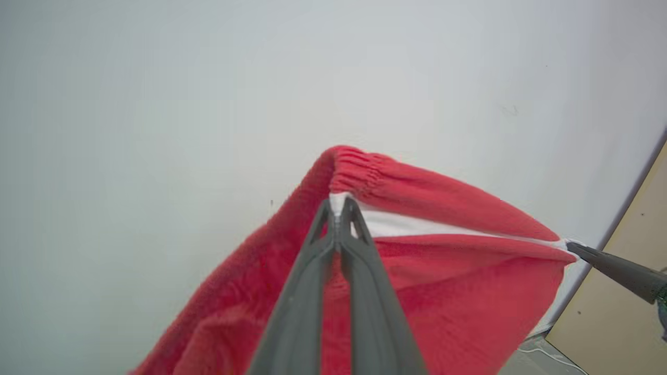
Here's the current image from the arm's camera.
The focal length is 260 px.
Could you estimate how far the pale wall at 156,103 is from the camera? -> 9.5 in
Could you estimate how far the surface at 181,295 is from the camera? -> 12.6 in
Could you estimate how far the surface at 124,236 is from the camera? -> 10.7 in
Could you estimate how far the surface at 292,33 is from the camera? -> 10.2 in
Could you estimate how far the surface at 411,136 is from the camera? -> 15.9 in
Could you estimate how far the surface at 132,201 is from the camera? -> 10.4 in
